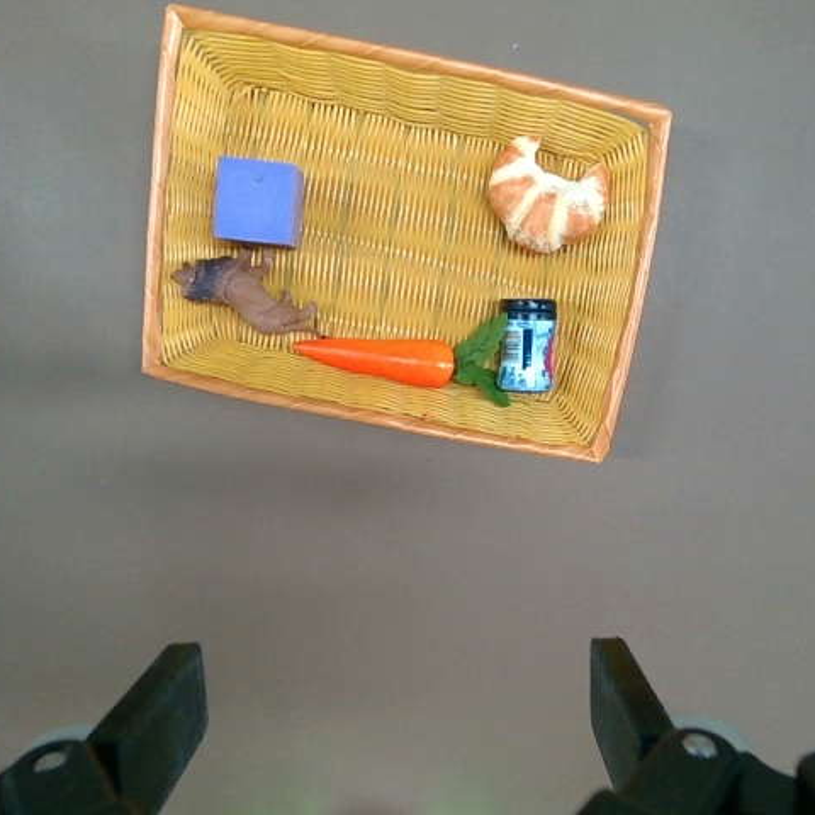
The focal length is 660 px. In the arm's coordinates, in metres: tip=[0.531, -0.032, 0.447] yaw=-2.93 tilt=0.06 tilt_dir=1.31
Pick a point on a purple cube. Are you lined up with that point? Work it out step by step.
Purple cube: at (260, 194)
Going straight down, the gripper lands at: (438, 399)
Gap right in the picture ≈ -0.138 m
Gap up in the picture ≈ 0.169 m
Picture right, in the arm's axes = (cos(yaw), sin(yaw)) = (cos(-2.93), sin(-2.93)) = (-0.978, -0.210)
Picture up, in the arm's axes = (-sin(yaw), cos(yaw)) = (0.210, -0.978)
Move = gap right × picture right + gap up × picture up = -0.138 × (-0.978, -0.210) + 0.169 × (0.210, -0.978) = (0.170, -0.136) m
New position = tip + move = (0.531, -0.032) + (0.170, -0.136) = (0.701, -0.168) m
Length of the move = √(0.170² + (-0.136)²) = 0.218 m
Lined up (within 0.02 m)? 0.218 ≥ 0.02, so no
